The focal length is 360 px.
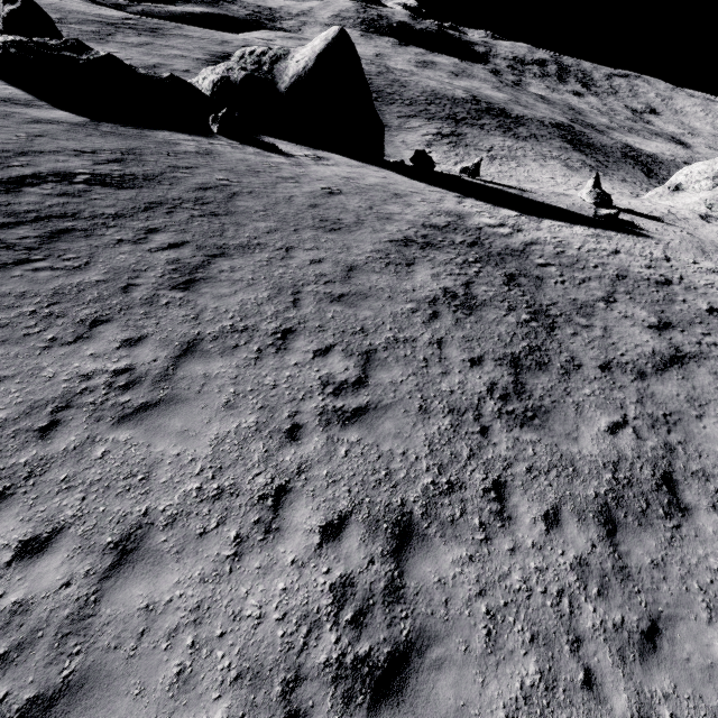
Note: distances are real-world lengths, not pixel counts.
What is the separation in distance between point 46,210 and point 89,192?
1.60 meters

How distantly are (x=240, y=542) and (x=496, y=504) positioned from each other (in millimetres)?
4532

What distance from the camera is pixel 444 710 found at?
14.8 ft

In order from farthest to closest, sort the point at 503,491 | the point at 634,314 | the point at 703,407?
the point at 634,314, the point at 703,407, the point at 503,491

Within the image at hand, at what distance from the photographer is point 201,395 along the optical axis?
7.18 meters

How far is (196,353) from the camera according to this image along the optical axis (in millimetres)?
7906

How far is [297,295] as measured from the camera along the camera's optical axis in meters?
10.1

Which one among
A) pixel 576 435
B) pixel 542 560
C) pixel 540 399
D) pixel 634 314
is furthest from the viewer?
pixel 634 314

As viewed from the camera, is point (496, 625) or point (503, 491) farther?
point (503, 491)

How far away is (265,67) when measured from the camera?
950 inches

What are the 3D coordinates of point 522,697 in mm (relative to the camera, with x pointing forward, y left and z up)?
(4746, -2158, -4472)

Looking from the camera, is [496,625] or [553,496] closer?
[496,625]

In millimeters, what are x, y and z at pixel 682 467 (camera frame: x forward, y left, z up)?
(8234, -7424, -2483)

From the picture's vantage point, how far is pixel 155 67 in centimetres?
4175

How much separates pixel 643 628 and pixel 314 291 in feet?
31.7

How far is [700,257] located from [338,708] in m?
25.5

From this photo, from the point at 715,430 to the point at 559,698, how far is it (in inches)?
334

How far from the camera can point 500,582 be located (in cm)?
572

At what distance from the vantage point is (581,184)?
4191 centimetres

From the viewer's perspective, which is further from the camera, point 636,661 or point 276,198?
point 276,198

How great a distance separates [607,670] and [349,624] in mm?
3778

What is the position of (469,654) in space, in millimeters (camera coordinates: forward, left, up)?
(4973, -1531, -4095)

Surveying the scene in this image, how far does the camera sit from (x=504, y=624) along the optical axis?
5.31m
